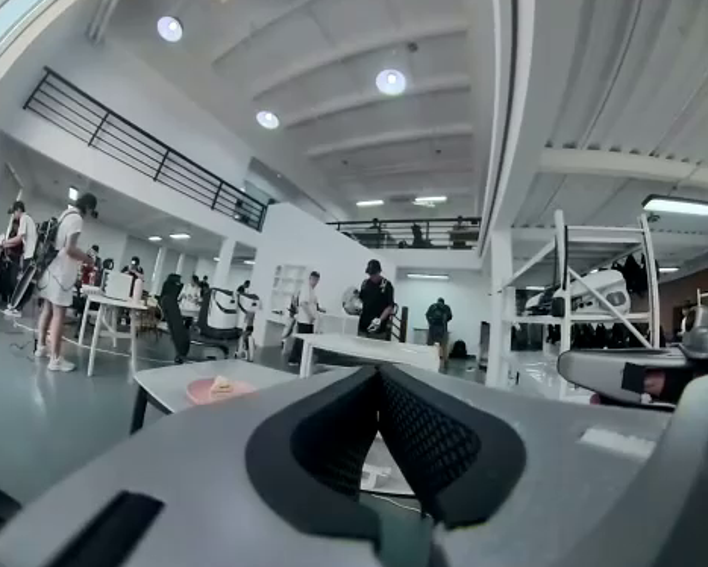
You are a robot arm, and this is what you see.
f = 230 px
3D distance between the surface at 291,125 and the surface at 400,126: 9.2ft
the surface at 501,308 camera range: 8.7ft
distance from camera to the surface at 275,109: 15.2ft
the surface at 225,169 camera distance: 15.2ft
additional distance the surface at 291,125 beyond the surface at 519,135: 12.8ft
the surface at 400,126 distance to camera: 15.0ft
